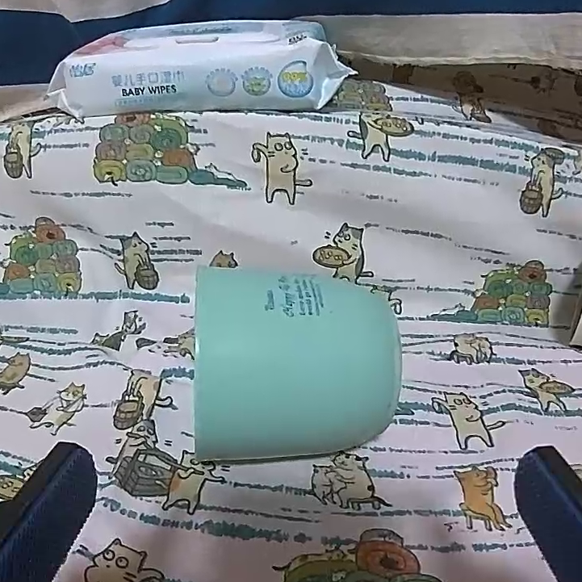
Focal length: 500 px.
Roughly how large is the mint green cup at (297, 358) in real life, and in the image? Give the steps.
Real size ≈ 8.2 cm
Edge pixels: (296, 456), (299, 275)
Size in pixels = √((299 − 296)² + (456 − 275)²) = 181 px
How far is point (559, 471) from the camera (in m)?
0.091
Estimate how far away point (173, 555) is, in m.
0.180
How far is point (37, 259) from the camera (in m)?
0.365
